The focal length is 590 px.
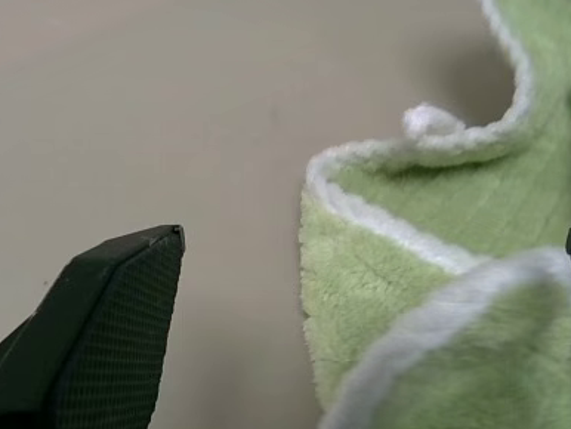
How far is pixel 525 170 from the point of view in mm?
208

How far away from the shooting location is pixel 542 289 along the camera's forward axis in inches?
4.71

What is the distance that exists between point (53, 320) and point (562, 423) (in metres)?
0.10

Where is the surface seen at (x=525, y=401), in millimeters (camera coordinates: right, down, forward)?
(50, 39, 120)

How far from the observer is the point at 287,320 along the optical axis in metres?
0.19

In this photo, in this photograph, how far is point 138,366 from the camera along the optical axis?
82 mm

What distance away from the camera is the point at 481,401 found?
0.388ft

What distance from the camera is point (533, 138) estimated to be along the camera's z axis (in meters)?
0.21

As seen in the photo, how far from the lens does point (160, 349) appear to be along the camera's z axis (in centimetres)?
9.2

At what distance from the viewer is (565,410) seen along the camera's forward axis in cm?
12.0

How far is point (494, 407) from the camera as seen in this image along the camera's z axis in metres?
0.12

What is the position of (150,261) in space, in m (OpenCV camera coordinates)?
(-0.020, 0.007, 0.089)

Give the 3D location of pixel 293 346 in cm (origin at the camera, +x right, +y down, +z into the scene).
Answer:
(0.3, 4.1, 18.3)
